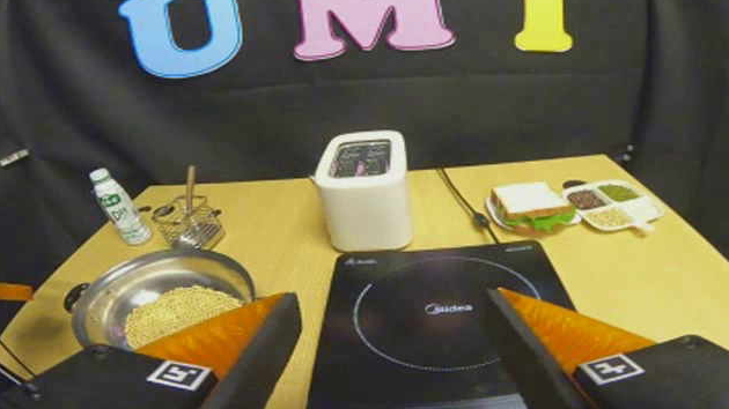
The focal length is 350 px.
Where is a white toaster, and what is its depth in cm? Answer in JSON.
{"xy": [358, 178], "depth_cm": 45.4}
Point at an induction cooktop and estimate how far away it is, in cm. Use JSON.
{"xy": [410, 384], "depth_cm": 25.6}
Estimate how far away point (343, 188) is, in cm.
44.9
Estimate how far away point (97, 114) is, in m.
0.693
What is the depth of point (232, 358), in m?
0.085
